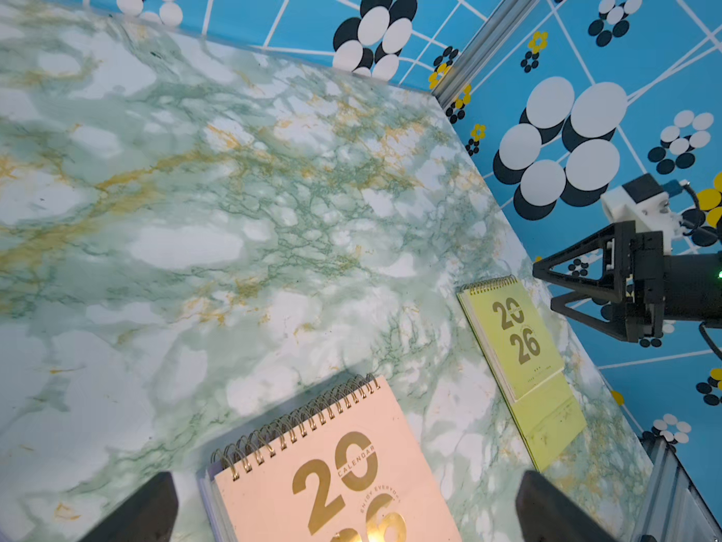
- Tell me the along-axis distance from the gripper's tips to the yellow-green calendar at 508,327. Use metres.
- About 0.332 metres
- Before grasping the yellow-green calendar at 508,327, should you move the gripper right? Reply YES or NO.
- YES
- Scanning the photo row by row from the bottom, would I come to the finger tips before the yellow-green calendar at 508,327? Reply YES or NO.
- YES
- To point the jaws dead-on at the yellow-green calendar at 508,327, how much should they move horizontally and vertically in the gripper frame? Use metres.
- Right: 0.224 metres, down: 0.161 metres
